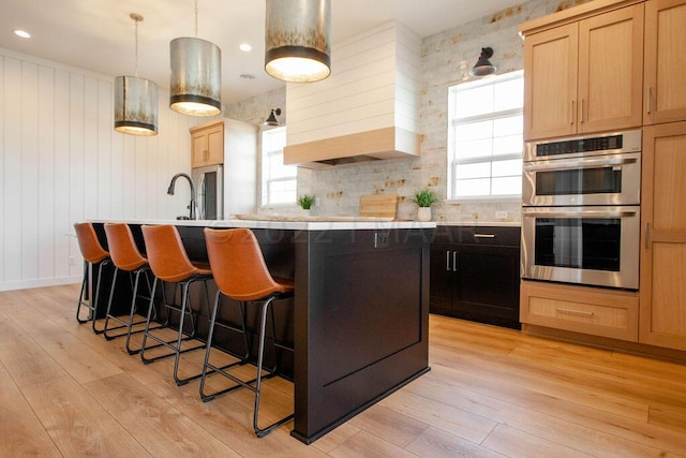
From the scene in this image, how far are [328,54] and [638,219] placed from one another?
2387 millimetres

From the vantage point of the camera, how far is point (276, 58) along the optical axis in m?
2.20

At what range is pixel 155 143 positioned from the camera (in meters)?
6.20

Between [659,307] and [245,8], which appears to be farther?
[245,8]

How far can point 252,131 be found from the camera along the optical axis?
6371 mm

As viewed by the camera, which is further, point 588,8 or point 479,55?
point 479,55

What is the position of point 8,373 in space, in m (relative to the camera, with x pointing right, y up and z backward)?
(-1.99, -0.86, -2.22)

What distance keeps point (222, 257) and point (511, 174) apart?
3143 mm

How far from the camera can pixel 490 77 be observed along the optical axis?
12.8ft

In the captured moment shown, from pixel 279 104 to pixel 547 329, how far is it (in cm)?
496

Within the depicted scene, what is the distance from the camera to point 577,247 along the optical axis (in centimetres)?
285

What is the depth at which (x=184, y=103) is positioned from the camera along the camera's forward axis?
298 centimetres

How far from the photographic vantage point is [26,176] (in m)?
4.93

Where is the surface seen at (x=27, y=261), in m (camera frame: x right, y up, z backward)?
(-4.20, -0.43, -4.97)

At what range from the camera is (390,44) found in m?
3.98

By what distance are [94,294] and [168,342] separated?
1238 millimetres

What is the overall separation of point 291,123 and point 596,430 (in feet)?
14.3

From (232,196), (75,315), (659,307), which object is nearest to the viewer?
(659,307)

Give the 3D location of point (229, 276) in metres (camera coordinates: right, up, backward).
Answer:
(-0.52, -0.22, -1.73)

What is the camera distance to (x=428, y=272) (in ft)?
7.90

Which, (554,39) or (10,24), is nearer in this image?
(554,39)

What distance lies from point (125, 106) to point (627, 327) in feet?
14.8

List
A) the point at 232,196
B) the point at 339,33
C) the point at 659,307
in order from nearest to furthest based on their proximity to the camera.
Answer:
1. the point at 659,307
2. the point at 339,33
3. the point at 232,196
